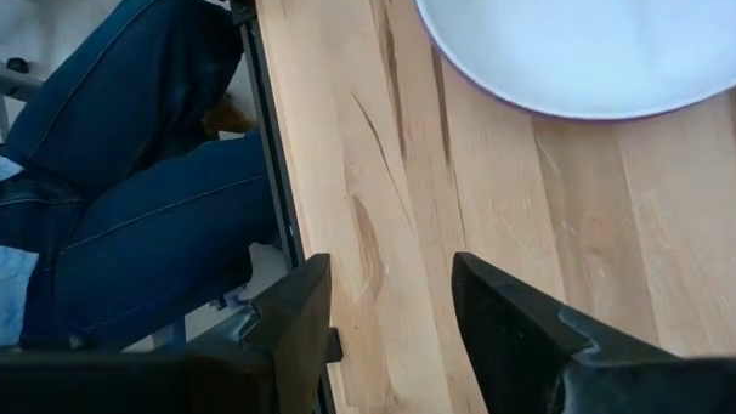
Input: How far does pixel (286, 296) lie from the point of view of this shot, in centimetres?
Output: 7.6 centimetres
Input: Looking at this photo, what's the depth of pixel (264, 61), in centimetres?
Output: 31.9 centimetres
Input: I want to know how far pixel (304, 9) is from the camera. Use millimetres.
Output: 300 millimetres
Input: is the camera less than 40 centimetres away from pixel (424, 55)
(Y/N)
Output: Y
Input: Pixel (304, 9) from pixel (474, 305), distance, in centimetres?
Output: 28.2 centimetres
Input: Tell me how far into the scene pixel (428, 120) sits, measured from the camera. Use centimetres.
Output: 27.1 centimetres
